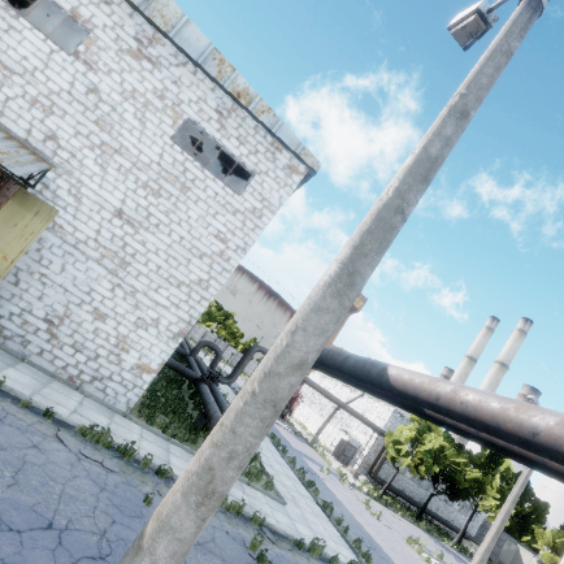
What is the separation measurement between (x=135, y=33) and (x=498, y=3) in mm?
12613

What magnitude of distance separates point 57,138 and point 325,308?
13.8 m

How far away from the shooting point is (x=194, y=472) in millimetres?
3286

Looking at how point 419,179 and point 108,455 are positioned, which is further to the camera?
point 108,455

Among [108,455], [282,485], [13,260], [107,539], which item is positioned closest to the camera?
[107,539]

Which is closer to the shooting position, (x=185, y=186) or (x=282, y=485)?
(x=185, y=186)

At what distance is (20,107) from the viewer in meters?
14.2

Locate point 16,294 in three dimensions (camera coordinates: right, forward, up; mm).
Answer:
(-8039, 13838, -498)

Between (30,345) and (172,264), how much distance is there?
496 cm

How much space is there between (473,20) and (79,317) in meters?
13.2

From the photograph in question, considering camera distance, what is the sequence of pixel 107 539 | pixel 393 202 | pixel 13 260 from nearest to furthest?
pixel 393 202 < pixel 107 539 < pixel 13 260

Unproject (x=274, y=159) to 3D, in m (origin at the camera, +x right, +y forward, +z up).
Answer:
(-0.15, 16.16, 4.44)

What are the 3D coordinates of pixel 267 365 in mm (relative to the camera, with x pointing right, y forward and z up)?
(-111, 3501, -725)

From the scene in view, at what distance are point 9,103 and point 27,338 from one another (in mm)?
7070

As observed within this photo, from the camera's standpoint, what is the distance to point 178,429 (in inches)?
621

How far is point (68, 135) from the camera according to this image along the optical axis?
14481 mm

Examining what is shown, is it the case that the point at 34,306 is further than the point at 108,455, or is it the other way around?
the point at 34,306

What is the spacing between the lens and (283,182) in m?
16.2

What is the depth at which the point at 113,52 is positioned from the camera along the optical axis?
15.0 meters

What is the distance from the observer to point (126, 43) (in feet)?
49.5

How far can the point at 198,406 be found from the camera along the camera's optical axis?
22.8m

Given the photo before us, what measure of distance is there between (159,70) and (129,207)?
4669mm

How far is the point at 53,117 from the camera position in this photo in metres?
14.4
